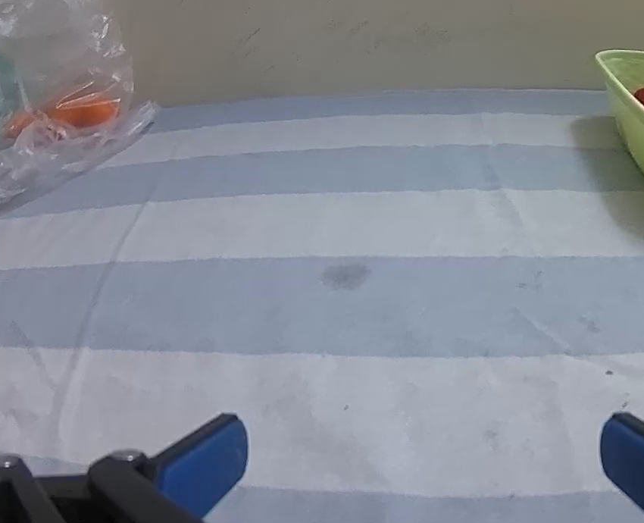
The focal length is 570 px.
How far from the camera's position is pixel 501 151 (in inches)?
13.58

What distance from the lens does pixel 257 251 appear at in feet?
0.957

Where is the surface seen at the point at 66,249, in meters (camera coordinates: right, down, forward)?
(-0.161, -0.009, 0.326)

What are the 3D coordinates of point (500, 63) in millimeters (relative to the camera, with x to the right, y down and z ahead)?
(147, -173, 445)

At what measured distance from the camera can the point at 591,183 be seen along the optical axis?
11.84 inches

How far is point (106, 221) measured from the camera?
345 millimetres

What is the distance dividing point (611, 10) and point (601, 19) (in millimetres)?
12

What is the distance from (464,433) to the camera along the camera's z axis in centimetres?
18.7

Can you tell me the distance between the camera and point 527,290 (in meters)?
0.238

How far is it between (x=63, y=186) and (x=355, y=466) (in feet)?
1.076

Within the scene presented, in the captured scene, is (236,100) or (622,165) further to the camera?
(236,100)

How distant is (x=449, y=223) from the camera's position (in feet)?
0.938

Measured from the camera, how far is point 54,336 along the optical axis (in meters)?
0.264

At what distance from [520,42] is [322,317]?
325mm

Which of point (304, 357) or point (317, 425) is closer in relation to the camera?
point (317, 425)

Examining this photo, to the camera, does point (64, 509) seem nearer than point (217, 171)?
Yes

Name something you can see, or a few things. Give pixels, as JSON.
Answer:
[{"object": "crumpled clear plastic bag", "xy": [16, 86]}]

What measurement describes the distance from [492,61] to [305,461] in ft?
1.254
